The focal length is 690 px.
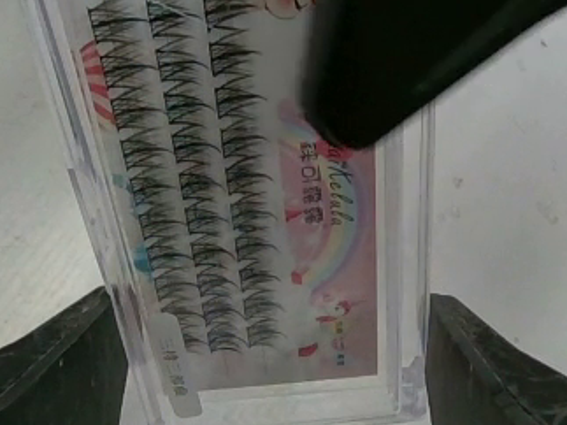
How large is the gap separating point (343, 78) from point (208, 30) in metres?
0.03

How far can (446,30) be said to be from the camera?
0.280 feet

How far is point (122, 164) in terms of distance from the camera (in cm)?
11.4

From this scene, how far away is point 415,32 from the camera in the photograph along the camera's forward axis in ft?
0.28

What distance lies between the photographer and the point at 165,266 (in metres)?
0.12

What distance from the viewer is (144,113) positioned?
110 millimetres

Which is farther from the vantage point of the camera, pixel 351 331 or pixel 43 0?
pixel 351 331

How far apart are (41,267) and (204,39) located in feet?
0.66

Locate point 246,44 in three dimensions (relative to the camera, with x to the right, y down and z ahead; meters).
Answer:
(-0.006, -0.026, 0.106)

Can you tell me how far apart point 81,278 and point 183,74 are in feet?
0.64

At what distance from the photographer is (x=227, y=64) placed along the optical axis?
0.353 feet

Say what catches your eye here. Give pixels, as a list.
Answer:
- clear eyelash case [229, 155]

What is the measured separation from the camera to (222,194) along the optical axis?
118mm

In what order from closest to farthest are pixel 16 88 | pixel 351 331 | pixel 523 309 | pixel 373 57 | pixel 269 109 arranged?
pixel 373 57 < pixel 269 109 < pixel 351 331 < pixel 16 88 < pixel 523 309

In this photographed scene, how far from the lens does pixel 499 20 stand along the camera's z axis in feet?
0.29

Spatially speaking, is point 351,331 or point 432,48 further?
point 351,331

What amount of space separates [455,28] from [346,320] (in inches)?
2.56

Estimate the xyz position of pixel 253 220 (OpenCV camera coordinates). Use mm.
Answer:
(-5, 1, 121)
